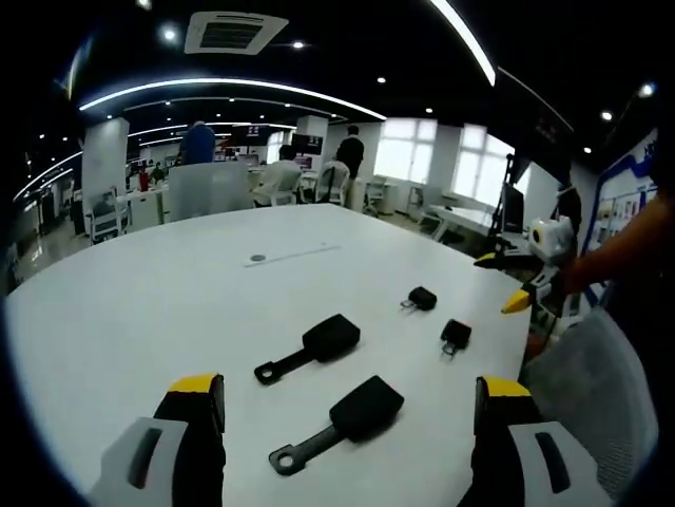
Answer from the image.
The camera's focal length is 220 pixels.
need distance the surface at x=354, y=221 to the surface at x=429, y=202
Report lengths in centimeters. approximately 200.5 centimeters
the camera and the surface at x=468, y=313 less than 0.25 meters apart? no
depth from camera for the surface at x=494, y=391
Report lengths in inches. approximately 2.8 inches
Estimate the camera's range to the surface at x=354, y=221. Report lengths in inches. approximately 37.6 inches
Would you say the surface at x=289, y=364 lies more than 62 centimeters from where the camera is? no
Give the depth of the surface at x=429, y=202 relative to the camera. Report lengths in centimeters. approximately 257.7 centimeters
